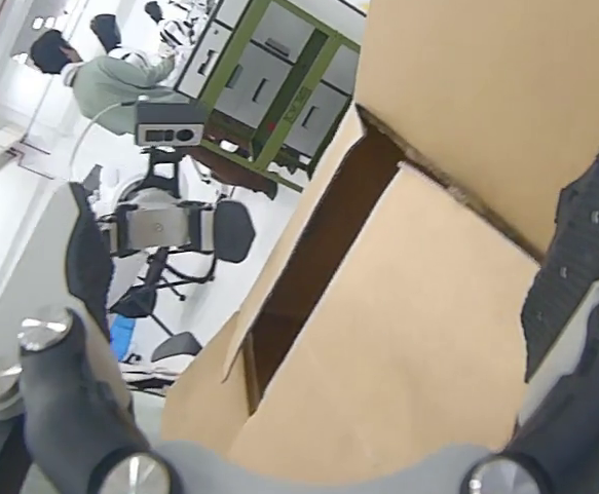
Q1. Depth reading at pixel <34, 313>? A rough figure will do. Tell me briefly.
A1. Depth: 0.1m.

Q2. Which is the more faraway one, pixel <237, 96> or pixel <84, 214>? Tell me briefly.
A2. Probably pixel <237, 96>.

Q3. Tell me the distance between the camera and pixel <119, 233>. A rough figure will do. Tell me briefly.
A3. About 0.5m from the camera.

Q4. Work out how far pixel <245, 111> is from the camera's viewpoint. A rough figure will do. Tell me briefly.
A4. Looks like 2.0m.

Q5. I want to know how far pixel <322, 92> is from the camera. A rough figure will do. Tell me briefly.
A5. Roughly 1.9m.

Q6. From this vantage point, how far off is pixel <293, 46>? A rough figure will do. Tell me briefly.
A6. Its depth is about 1.8m.

